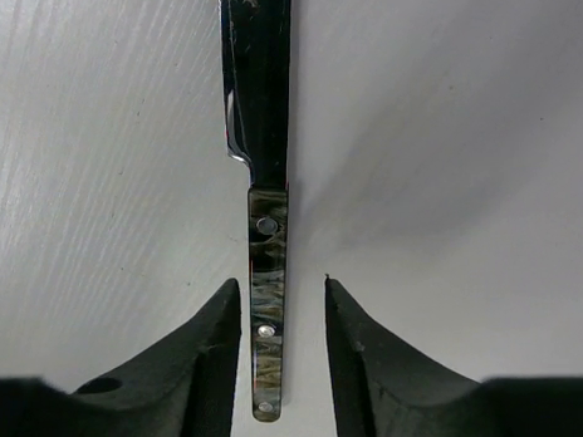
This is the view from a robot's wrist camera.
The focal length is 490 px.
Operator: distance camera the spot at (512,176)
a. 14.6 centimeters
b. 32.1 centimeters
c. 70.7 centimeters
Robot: a
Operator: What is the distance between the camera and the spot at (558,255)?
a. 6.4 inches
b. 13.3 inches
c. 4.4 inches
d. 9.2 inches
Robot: a
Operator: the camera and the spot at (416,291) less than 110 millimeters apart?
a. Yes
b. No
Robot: b
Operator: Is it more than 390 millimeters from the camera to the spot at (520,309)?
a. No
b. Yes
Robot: a
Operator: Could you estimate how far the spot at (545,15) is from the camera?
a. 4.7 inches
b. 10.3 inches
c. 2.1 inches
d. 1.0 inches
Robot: a
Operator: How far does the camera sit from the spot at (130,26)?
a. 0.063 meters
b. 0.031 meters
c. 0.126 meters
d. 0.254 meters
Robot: c
